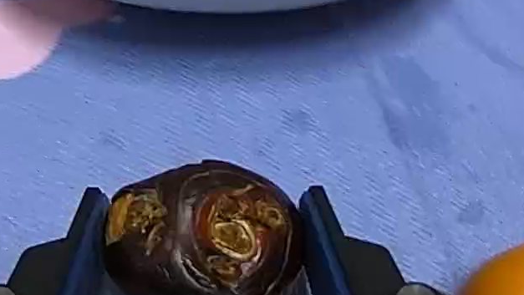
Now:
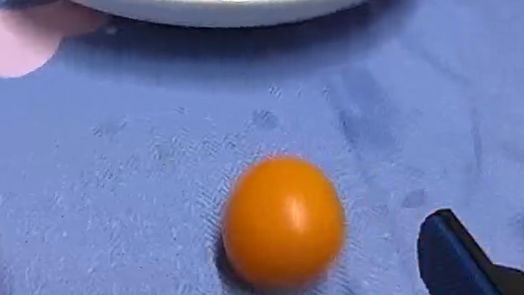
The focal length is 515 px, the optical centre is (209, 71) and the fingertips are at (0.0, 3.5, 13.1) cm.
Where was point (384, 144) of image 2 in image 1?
[435, 146]
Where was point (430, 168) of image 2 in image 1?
[488, 174]
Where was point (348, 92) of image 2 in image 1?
[392, 86]
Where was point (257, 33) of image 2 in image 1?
[285, 18]
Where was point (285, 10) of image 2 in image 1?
out of view
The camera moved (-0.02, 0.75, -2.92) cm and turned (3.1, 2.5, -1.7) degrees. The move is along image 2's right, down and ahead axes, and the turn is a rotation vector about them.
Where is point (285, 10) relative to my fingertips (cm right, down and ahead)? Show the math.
In image 1: out of view, so can't triangulate
Depth by eye ≈ 19.3 cm
Right of the camera = (x - centre x) × depth / focal length = (285 - 209) × 19.3 / 515 = 2.8 cm
Down from the camera = (y - centre y) × depth / focal length = (10 - 71) × 19.3 / 515 = -2.3 cm
Offset = (right, down, depth) - fingertips = (2.8, -2.3, 19.3) - (0.0, 3.5, 13.1) = (2.8, -5.8, 6.2) cm
Is that point where the fingertips would close? no
